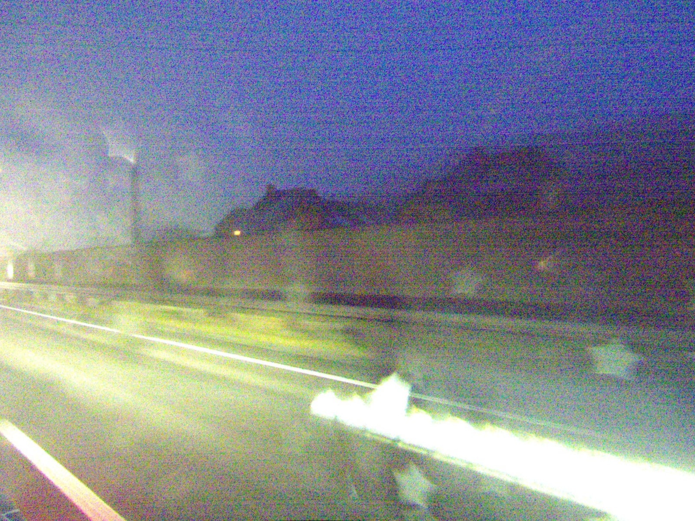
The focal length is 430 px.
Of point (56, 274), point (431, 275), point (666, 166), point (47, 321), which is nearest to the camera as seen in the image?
point (666, 166)

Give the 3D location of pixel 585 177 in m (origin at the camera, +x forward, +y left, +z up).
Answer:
(5.89, -3.10, 1.06)

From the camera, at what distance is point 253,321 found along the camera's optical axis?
9.77m

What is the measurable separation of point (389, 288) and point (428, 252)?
100cm

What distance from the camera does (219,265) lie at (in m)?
10.8

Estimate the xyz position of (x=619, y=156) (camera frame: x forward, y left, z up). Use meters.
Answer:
(5.70, -3.41, 1.28)

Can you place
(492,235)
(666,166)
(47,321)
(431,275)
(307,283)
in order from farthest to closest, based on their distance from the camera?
1. (47,321)
2. (307,283)
3. (431,275)
4. (492,235)
5. (666,166)

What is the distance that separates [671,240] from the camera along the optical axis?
17.6ft

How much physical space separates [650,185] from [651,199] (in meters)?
0.17

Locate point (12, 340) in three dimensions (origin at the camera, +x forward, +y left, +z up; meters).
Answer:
(8.49, 6.89, -1.59)

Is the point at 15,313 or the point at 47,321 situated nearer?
the point at 47,321

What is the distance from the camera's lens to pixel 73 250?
55.8 ft

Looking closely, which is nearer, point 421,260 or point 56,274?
point 421,260

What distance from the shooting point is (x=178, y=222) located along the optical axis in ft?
217

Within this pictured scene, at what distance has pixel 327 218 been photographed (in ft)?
212

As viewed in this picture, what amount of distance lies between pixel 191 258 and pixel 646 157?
10042 millimetres

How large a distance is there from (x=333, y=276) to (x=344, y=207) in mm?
67003

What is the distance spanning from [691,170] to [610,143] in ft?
2.90

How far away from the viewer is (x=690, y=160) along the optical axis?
5.13m

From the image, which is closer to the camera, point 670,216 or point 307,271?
point 670,216

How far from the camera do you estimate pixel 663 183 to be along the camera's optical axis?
534cm

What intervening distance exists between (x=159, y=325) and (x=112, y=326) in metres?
1.23

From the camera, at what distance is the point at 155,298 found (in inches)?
424
